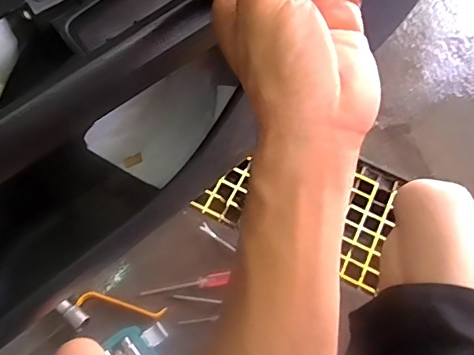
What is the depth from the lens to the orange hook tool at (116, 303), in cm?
87.9
